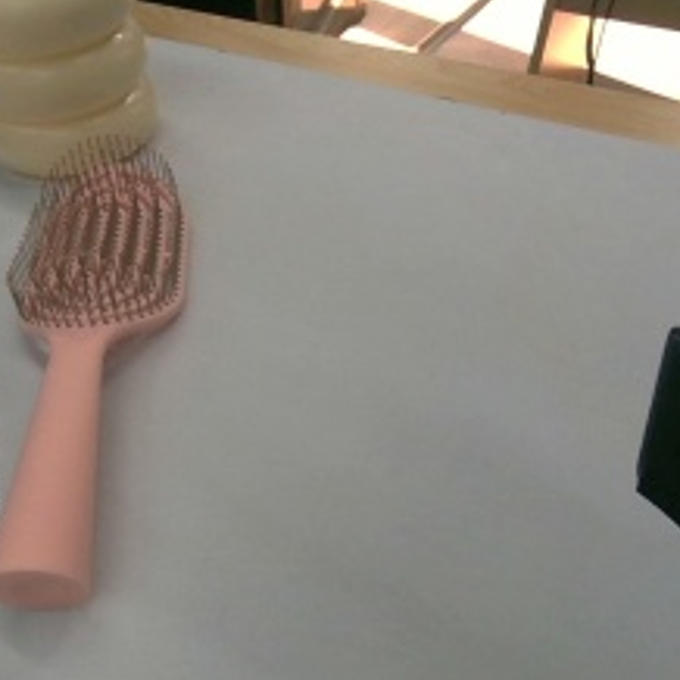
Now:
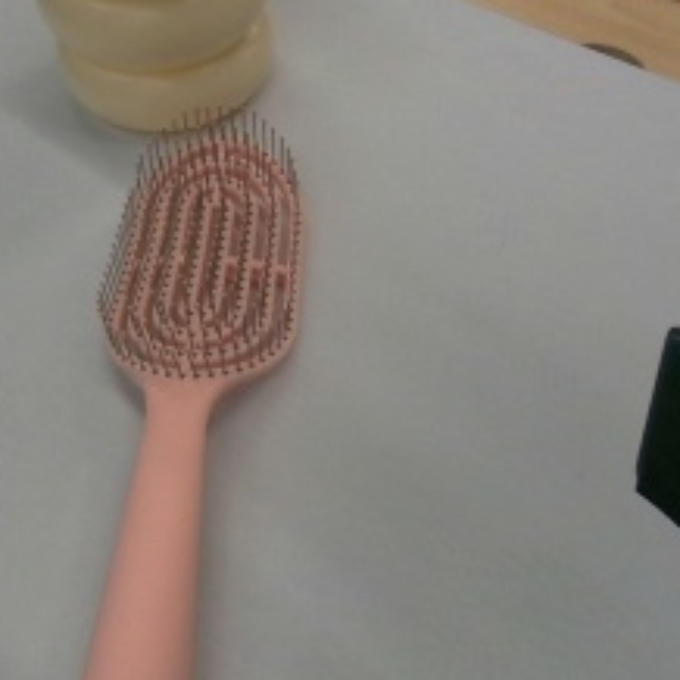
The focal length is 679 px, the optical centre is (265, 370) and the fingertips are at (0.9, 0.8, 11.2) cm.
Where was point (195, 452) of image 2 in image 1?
[92, 379]
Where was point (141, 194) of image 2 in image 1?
[44, 211]
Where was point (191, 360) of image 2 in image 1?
[89, 316]
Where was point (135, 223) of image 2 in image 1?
[39, 231]
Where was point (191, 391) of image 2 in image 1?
[89, 335]
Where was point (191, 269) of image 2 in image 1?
[88, 257]
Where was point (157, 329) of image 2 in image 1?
[60, 300]
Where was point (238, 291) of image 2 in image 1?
[130, 270]
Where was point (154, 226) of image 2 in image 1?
[57, 233]
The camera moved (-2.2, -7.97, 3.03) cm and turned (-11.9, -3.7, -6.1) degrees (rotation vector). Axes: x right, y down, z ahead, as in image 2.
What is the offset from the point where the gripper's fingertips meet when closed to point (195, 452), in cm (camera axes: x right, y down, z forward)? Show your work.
Match in image 1: (92, 379)
Lens distortion: small
With the camera's turn undone = (92, 379) rotated by (11.9, 3.7, 6.1) degrees = (142, 221)
Shift in y = 221 - 452 = -231 px
Pixels from centre = 221 - 370 = -149 px
Depth = (focal length * move down - pixels from centre * move ahead) / shift = (679 * (-7.97) - (-149) * 3.03) / (-231) = (-5411.63 - (-451.47)) / (-231) = -4960.16 / (-231) = 21.5 cm
Right of the camera = (x - centre x) * depth / focal length = (195 - 265) * 21.5 / 679 = -2.2 cm
Down from the camera = (y - centre y) * depth / focal length = (452 - 370) * 21.5 / 679 = 2.6 cm
From the fingertips = (right, down, depth) - fingertips = (-2.2, 2.6, 21.5) - (0.9, 0.8, 11.2) = (-3.1, 1.8, 10.3) cm
Would the fingertips close on that exact spot? no
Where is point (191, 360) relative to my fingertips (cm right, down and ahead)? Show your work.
Match in image 1: (89, 316)
Lens distortion: small
With the camera's turn undone = (89, 316) rotated by (11.9, 3.7, 6.1) degrees = (143, 155)
Shift in y = 155 - 360 = -205 px
Pixels from centre = 155 - 370 = -215 px
Depth = (focal length * move down - pixels from centre * move ahead) / shift = (679 * (-7.97) - (-215) * 3.03) / (-205) = (-5411.63 - (-651.45)) / (-205) = -4760.18 / (-205) = 23.2 cm
Right of the camera = (x - centre x) * depth / focal length = (191 - 265) * 23.2 / 679 = -2.5 cm
Down from the camera = (y - centre y) * depth / focal length = (360 - 370) * 23.2 / 679 = -0.3 cm
From the fingertips = (right, down, depth) - fingertips = (-2.5, -0.3, 23.2) - (0.9, 0.8, 11.2) = (-3.4, -1.1, 12.0) cm
Would the fingertips close on that exact spot? no
